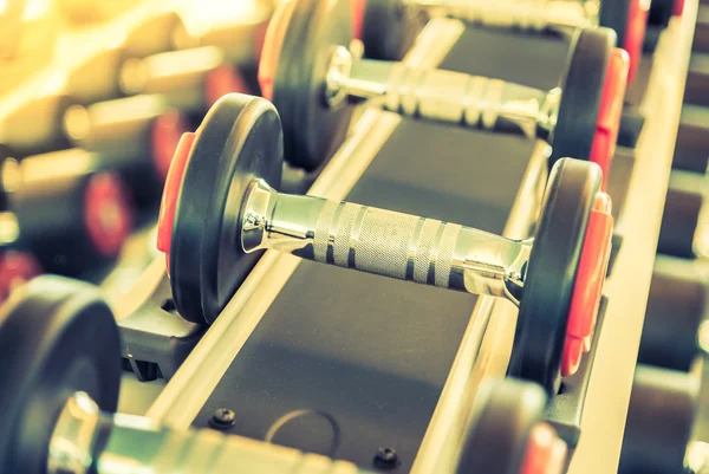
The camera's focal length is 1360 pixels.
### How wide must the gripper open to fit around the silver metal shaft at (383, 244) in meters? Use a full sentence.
In reality, the silver metal shaft at (383, 244) is 0.036 m wide.

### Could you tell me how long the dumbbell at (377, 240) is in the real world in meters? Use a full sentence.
The object referred to as the dumbbell at (377, 240) is roughly 0.241 m long.

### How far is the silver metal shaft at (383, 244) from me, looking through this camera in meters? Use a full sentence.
The silver metal shaft at (383, 244) is at a depth of 0.743 m.

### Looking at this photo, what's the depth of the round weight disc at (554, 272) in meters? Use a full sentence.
Seen from the camera, the round weight disc at (554, 272) lies at a depth of 0.679 m.

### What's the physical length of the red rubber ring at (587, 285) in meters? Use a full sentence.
In the real world, the longest dimension of the red rubber ring at (587, 285) is about 0.093 m.

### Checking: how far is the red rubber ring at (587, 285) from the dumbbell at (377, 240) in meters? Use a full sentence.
The red rubber ring at (587, 285) and the dumbbell at (377, 240) are 0.123 m apart.

